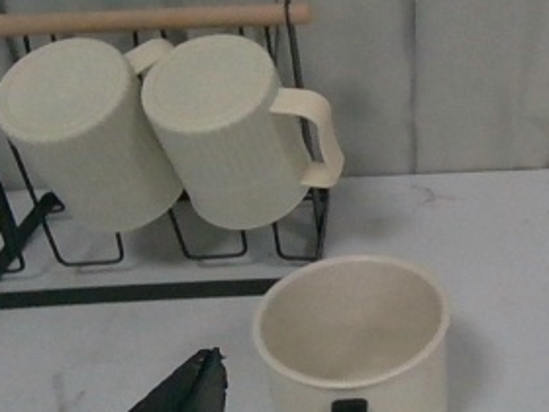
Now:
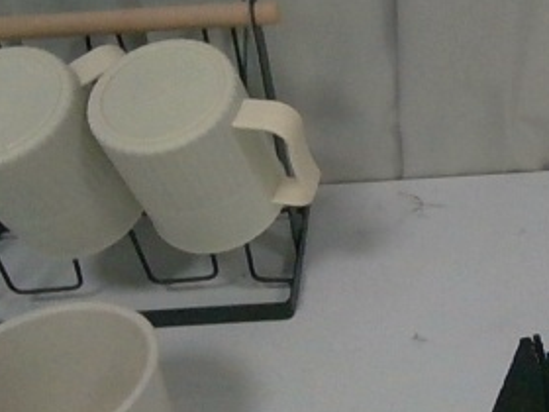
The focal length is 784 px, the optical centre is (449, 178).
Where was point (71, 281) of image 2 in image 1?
[113, 255]
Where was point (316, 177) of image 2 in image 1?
[341, 162]
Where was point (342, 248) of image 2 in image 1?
[359, 233]
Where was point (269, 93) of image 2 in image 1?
[300, 86]
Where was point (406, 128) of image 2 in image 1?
[421, 125]
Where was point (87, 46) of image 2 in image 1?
[135, 41]
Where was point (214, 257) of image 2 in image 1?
[244, 236]
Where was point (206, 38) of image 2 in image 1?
[244, 35]
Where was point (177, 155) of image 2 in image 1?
[220, 135]
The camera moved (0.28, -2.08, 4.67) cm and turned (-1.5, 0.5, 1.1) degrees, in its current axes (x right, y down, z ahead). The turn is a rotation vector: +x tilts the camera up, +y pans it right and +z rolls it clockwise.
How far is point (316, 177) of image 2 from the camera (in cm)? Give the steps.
In image 1: (341, 162)
Lens distortion: small
Corrected for the turn = (341, 162) rotated by (1.5, -0.5, -1.1) degrees = (333, 144)
Shift in y = 144 - 177 = -33 px
Pixels from centre = 144 - 178 = -34 px
Depth = (focal length · move down - pixels from centre · move ahead) / shift = (784 · (-2.08) - (-34) · 4.67) / (-33) = (-1630.72 - (-158.78)) / (-33) = -1471.94 / (-33) = 44.6 cm
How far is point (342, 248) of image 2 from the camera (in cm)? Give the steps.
In image 1: (359, 233)
Lens distortion: small
Corrected for the turn = (359, 233) rotated by (1.5, -0.5, -1.1) degrees = (353, 214)
Shift in y = 214 - 248 = -34 px
Pixels from centre = 214 - 178 = 36 px
Depth = (focal length · move down - pixels from centre · move ahead) / shift = (784 · (-2.08) - 36 · 4.67) / (-34) = (-1630.72 - 168.12) / (-34) = -1798.84 / (-34) = 52.9 cm
